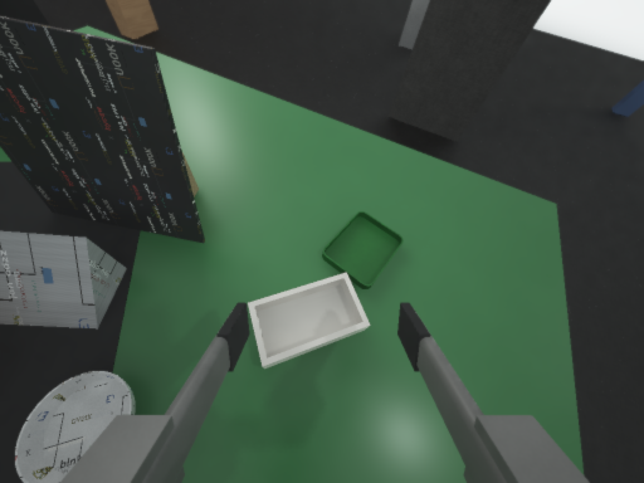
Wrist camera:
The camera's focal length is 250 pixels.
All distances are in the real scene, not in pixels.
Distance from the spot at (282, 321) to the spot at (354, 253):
10.0 cm
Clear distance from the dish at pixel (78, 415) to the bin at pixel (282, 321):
8.5 cm
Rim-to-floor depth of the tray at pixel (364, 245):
0.8 cm
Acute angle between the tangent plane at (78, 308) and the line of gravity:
45 degrees
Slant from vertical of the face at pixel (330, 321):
90 degrees
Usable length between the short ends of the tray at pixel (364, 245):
7.2 cm
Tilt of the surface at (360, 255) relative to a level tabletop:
0 degrees
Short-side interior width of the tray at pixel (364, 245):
5.6 cm
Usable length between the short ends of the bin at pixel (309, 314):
8.0 cm
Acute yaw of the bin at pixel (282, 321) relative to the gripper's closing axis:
21 degrees
